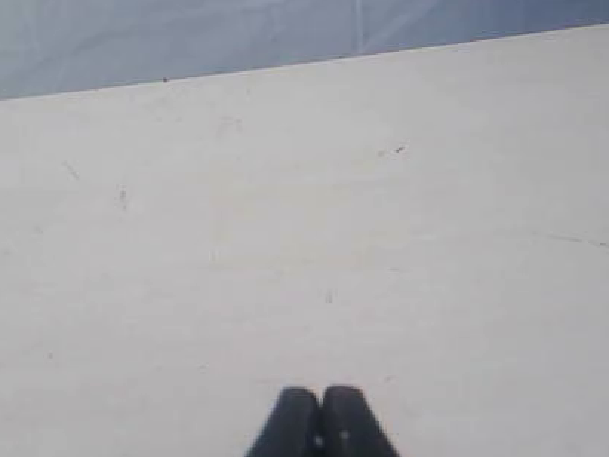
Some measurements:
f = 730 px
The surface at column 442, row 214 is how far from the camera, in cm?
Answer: The camera is 46.0 centimeters from the surface at column 442, row 214.
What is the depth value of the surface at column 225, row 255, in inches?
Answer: It's roughly 17.5 inches from the lens.
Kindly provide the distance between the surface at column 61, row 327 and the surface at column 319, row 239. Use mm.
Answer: The distance is about 157 millimeters.
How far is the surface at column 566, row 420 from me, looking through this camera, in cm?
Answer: About 32.1 centimeters from the camera.
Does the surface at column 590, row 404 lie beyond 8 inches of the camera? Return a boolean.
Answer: true
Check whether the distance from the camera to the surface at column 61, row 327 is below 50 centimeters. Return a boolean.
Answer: true
